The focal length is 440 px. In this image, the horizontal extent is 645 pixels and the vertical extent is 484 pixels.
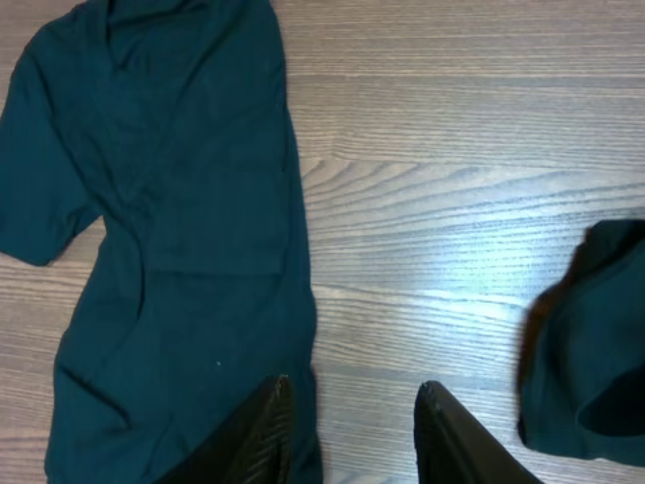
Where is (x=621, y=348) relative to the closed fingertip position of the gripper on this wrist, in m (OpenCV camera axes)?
(0.201, 0.040, 0.191)

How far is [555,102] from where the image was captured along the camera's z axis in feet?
1.295

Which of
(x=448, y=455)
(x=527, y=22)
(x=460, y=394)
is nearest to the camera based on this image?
(x=448, y=455)

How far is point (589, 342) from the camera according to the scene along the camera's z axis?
0.292 metres

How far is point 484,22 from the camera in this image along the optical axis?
421 mm

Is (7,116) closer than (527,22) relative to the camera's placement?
No

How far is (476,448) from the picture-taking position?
0.062 metres

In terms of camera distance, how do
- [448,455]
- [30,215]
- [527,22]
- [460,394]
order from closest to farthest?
1. [448,455]
2. [460,394]
3. [527,22]
4. [30,215]

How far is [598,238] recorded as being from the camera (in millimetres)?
362

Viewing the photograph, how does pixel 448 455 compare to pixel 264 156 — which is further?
pixel 264 156

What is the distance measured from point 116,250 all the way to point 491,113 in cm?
38.8

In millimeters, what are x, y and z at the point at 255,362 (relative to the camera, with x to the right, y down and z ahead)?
(-59, 108, 398)

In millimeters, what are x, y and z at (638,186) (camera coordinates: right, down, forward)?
(285, -50, 369)

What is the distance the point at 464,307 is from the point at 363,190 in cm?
14.3

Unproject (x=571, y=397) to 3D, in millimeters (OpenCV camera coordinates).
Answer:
(173, 108, 288)

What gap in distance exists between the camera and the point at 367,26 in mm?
444

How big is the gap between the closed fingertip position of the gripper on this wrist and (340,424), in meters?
0.320

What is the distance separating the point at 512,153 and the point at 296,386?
29.0 cm

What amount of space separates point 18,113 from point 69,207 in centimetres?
13.1

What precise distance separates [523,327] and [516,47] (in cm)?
26.8

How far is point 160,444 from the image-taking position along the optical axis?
0.402 meters

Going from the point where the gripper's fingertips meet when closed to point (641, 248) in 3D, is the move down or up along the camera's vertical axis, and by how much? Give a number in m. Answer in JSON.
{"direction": "up", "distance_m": 0.030}

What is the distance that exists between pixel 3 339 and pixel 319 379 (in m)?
0.328

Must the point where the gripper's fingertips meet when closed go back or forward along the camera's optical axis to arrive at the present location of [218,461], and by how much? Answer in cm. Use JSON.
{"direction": "back", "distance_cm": 3.5}

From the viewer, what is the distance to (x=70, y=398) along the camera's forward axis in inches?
17.05

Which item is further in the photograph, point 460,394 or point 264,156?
point 264,156

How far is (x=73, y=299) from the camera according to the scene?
0.458 m
